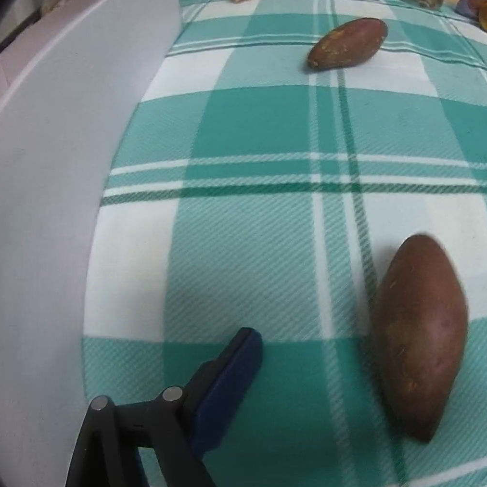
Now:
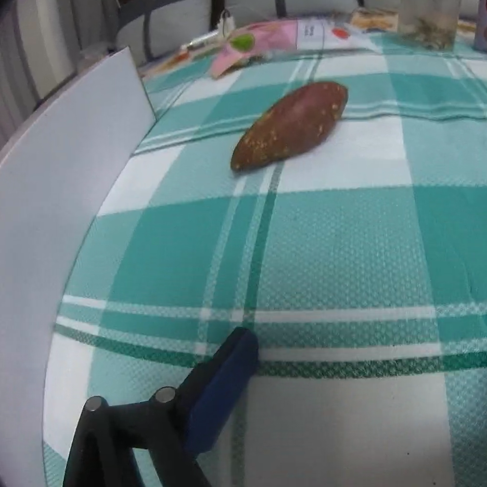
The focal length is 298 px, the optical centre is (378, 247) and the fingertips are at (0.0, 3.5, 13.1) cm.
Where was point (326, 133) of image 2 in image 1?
[372, 55]
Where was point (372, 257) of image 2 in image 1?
[426, 132]
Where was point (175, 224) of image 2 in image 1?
[256, 100]
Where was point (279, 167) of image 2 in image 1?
[340, 72]
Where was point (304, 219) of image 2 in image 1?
[373, 105]
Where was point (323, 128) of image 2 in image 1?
[374, 50]
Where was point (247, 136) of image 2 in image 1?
[322, 44]
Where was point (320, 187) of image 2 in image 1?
[378, 88]
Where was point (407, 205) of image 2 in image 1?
[439, 108]
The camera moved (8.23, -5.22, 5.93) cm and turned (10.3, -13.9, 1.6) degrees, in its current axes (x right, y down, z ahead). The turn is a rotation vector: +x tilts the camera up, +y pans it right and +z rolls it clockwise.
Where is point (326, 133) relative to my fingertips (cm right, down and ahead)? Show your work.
In image 1: (372, 55)
Lens distortion: large, but it has little effect on this depth
With the camera's turn undone = (372, 55) rotated by (-10.3, 13.9, -1.6) degrees = (438, 120)
Shift in x = 438 - 326 = 112 px
Pixels from centre = 438 - 378 = 60 px
Depth = (focal length * move right - pixels from centre * move ahead) / shift = (298 * 8.23 - 60 * 5.93) / 112 = (2452.54 - 355.8) / 112 = 2096.74 / 112 = 18.7 cm
Right of the camera: about -3.5 cm
Down from the camera: about -7.7 cm
Offset = (right, down, depth) - fingertips = (-3.5, -7.7, 18.7) - (0.0, 3.5, 13.1) = (-3.5, -11.2, 5.6) cm
If I closed now, would that point be between the fingertips? no
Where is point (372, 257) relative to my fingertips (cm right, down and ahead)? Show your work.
In image 1: (426, 132)
Lens distortion: small
With the camera's turn undone = (426, 132) rotated by (-10.3, 13.9, -1.6) degrees = (497, 182)
Shift in x = 497 - 372 = 125 px
Pixels from centre = 497 - 378 = 119 px
Depth = (focal length * move right - pixels from centre * move ahead) / shift = (298 * 8.23 - 119 * 5.93) / 125 = (2452.54 - 705.67) / 125 = 1746.87 / 125 = 14.0 cm
Right of the camera = (x - centre x) * depth / focal length = (372 - 378) * 14.0 / 298 = -0.3 cm
Down from the camera = (y - centre y) * depth / focal length = (257 - 247) * 14.0 / 298 = 0.5 cm
Offset = (right, down, depth) - fingertips = (-0.3, 0.5, 14.0) - (0.0, 3.5, 13.1) = (-0.3, -3.0, 0.9) cm
If I closed now, would that point be between the fingertips? no
